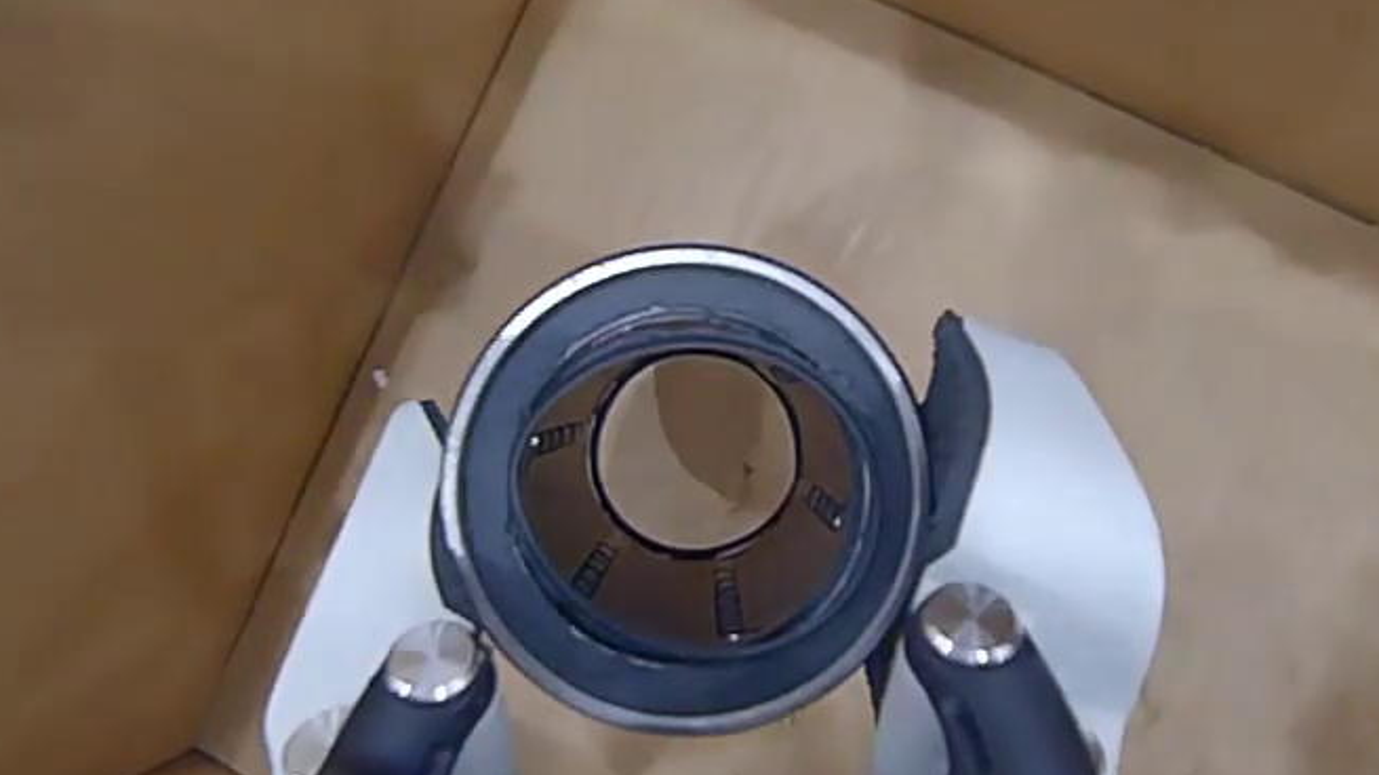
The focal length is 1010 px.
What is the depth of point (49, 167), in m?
0.12
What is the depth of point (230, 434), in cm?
18.7
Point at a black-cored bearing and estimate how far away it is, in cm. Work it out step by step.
Pixel: (634, 630)
Endpoints: (653, 730), (714, 247)
Apparent size = sqrt((714 - 653)^2 + (730 - 247)^2) = 487 px
Actual size ≈ 4.8 cm
Depth = focal length * actual size / apparent size = 1010 * 4.8 / 487 = 10.0 cm
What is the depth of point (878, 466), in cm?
10.1
